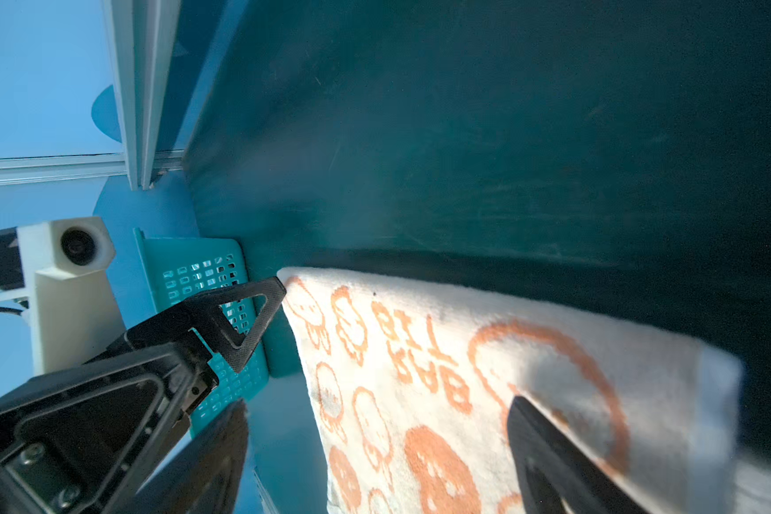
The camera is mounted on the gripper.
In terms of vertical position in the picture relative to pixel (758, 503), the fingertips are further up.
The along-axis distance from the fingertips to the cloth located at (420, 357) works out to 4.9 cm.
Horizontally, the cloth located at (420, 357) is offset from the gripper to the right.
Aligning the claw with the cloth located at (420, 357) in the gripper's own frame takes 2.8 cm to the right and 2.5 cm down.
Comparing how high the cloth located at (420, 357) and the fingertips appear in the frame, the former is higher.
